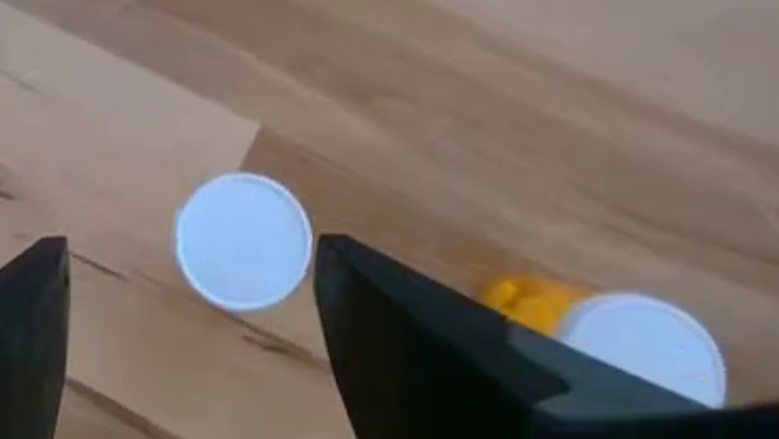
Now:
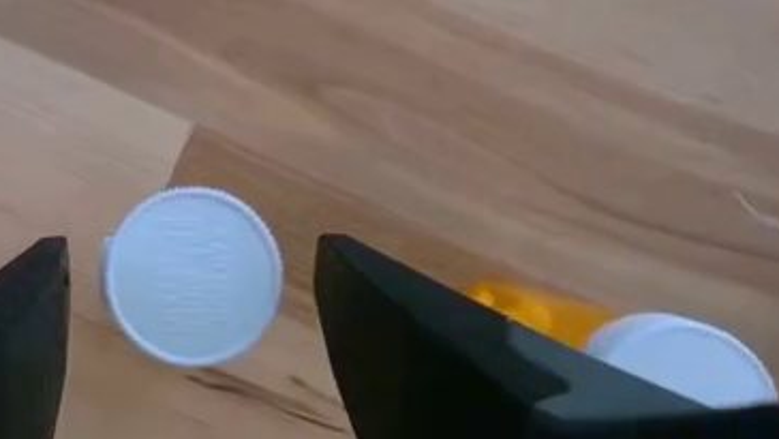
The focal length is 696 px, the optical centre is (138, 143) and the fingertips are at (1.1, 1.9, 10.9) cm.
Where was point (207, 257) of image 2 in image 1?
[251, 226]
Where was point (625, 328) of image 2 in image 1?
[590, 306]
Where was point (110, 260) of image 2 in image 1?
[175, 224]
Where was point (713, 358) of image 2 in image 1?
[667, 334]
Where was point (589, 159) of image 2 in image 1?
[618, 171]
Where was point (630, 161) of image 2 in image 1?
[656, 173]
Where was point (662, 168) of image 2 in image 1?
[686, 180]
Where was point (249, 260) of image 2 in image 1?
[283, 231]
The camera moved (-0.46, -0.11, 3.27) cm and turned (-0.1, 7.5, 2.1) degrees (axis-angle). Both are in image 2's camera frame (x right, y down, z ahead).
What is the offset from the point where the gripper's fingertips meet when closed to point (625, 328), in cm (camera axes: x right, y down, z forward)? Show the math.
Match in image 1: (590, 306)
Lens distortion: small
With the camera's turn undone = (590, 306) rotated by (0.1, -7.5, -2.1) degrees = (475, 279)
Disparity in x = 475 − 625 = -150 px
Pixels from centre = 475 − 138 = 337 px
Depth = (focal length × move right − pixels from centre × move ahead) / disparity = (696 × (-0.46) − 337 × 3.27) / (-150) = (-320.16 − 1101.99) / (-150) = -1422.15 / (-150) = 9.5 cm
Right of the camera = (x − centre x) × depth / focal length = (625 − 138) × 9.5 / 696 = 6.6 cm
Down from the camera = (y − centre y) × depth / focal length = (328 − 143) × 9.5 / 696 = 2.5 cm
From the fingertips = (right, down, depth) − fingertips = (6.6, 2.5, 9.5) − (1.1, 1.9, 10.9) = (5.5, 0.6, -1.4) cm
Between the fingers? no
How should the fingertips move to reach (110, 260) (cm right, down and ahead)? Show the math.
Match in image 1: (175, 224)
Lens distortion: small
With the camera's turn undone = (175, 224) rotated by (0.1, -7.5, -2.1) degrees = (87, 223)
Disparity in y = 223 − 260 = -37 px
Pixels from centre = 223 − 143 = 80 px
Depth = (focal length × move down − pixels from centre × move ahead) / disparity = (696 × (-0.11) − 80 × 3.27) / (-37) = (-76.56 − 261.6) / (-37) = -338.16 / (-37) = 9.1 cm
Right of the camera = (x − centre x) × depth / focal length = (110 − 138) × 9.1 / 696 = -0.4 cm
Down from the camera = (y − centre y) × depth / focal length = (260 − 143) × 9.1 / 696 = 1.5 cm
From the fingertips = (right, down, depth) − fingertips = (-0.4, 1.5, 9.1) − (1.1, 1.9, 10.9) = (-1.5, -0.4, -1.8) cm
Between the fingers? yes
